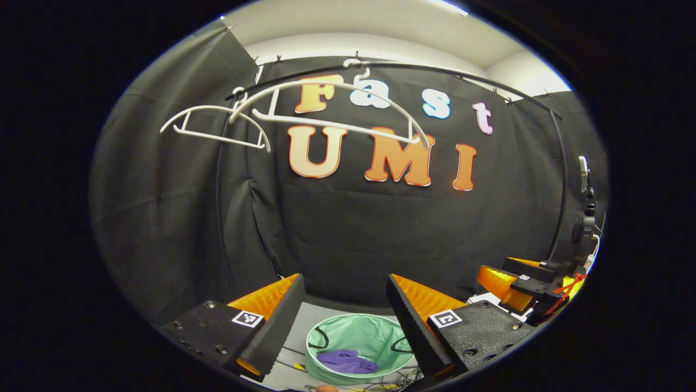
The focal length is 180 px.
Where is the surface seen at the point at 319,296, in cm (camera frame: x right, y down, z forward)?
(-18.1, 75.9, 99.2)

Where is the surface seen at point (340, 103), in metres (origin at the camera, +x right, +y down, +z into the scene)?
(-0.033, -0.576, 0.804)

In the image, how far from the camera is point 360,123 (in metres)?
0.805

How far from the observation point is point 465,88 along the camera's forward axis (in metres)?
0.690

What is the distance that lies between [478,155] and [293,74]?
991mm

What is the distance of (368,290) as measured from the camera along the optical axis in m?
0.925

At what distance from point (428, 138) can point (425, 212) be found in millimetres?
439

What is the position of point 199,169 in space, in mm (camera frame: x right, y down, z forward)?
(-597, -134, 509)

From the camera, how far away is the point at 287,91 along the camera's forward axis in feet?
2.708

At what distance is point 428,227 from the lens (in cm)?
83.8

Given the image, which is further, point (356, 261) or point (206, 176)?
point (356, 261)

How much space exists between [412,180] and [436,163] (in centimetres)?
17.0

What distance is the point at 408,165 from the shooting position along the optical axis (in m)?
0.806

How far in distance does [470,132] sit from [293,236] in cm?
123.5

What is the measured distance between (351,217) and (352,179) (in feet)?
0.717

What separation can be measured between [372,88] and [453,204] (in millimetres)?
844

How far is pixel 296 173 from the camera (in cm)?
89.3

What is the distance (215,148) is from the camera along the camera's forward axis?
0.593m

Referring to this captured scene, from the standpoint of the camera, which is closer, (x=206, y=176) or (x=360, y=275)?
(x=206, y=176)

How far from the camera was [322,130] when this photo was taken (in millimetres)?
841

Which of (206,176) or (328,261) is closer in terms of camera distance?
(206,176)
